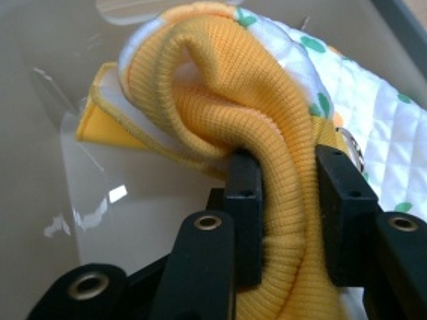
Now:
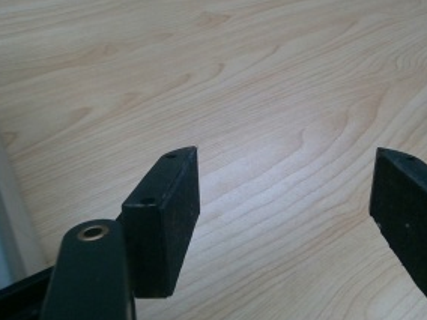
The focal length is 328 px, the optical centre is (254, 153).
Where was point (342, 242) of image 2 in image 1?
out of view
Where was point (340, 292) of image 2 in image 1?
out of view
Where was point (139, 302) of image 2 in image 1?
out of view
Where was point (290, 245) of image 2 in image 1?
out of view
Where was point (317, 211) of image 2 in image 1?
out of view
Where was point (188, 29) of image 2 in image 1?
out of view
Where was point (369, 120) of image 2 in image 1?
out of view
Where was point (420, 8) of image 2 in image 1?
out of view
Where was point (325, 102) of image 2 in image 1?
out of view
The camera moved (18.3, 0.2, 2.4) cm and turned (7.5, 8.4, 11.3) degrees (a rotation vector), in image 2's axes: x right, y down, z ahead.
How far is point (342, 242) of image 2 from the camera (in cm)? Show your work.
Match in image 1: out of view, so can't triangulate
Depth by eye: about 21.3 cm
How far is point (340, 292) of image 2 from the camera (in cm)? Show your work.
Match in image 1: out of view, so can't triangulate
Depth by eye: about 19.5 cm
